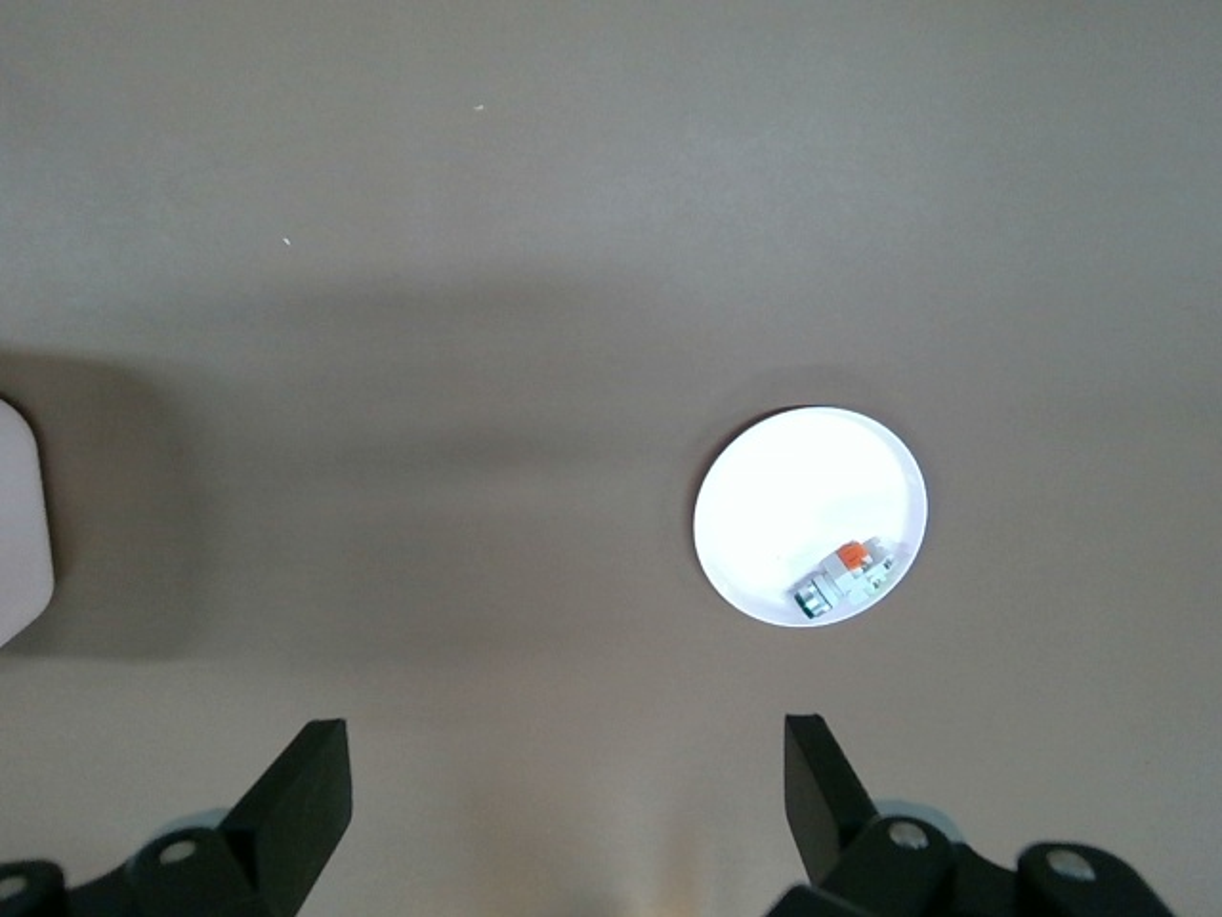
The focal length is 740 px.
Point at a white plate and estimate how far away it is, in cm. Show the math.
Pixel: (816, 478)
Opposite edges: (695, 516), (927, 516)
Span in pixels = 927 - 695 = 232 px
True span ≈ 18.6 cm
Depth = focal length × true span / span in pixels = 740 × 18.6 / 232 = 59.3 cm
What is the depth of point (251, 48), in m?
0.49
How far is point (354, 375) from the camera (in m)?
0.56
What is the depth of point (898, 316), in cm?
55.7
